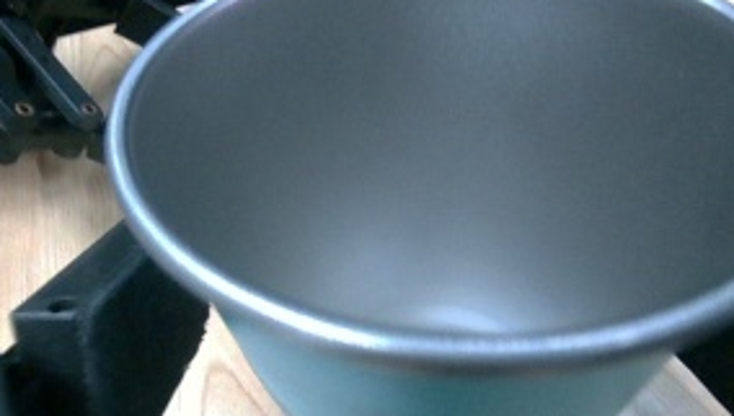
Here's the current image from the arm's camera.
Input: Find the distance between point (73,164) and the camera. Measure in cm.
Output: 24.2 cm
Input: i need the depth for point (45,326)
Measure in cm.
Output: 6.2 cm
Input: What's the z-distance of point (65,52) from the camera in cm?
Output: 31.3 cm
